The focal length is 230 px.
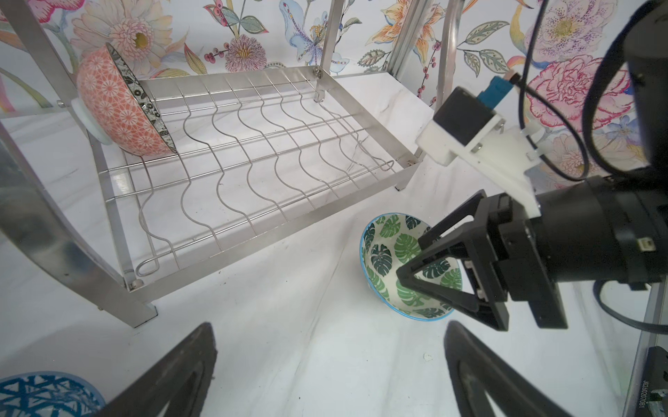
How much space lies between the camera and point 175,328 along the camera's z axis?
0.743ft

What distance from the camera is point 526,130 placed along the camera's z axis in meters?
0.160

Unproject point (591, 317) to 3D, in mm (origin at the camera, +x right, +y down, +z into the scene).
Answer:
(385, 160, 346)

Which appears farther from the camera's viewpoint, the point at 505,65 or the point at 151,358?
the point at 505,65

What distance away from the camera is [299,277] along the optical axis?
0.926 ft

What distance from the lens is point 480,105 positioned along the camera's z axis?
0.507 ft

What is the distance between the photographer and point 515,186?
6.03 inches

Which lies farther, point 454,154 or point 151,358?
point 151,358

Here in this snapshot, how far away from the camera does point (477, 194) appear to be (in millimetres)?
214

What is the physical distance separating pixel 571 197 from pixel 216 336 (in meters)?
0.303

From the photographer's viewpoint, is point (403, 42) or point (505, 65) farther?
point (403, 42)

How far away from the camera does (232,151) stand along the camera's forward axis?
369mm

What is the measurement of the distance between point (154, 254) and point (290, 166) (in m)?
0.208

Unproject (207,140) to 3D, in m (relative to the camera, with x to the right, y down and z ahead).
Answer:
(-0.196, -0.092, 0.372)

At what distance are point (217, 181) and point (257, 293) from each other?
0.161 meters

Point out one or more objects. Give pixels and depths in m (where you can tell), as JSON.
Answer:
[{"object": "dish rack", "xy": [253, 231]}, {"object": "orange-lattice bowl", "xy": [116, 108], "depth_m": 0.224}]

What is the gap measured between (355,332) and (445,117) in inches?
8.66

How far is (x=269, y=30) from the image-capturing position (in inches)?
19.56
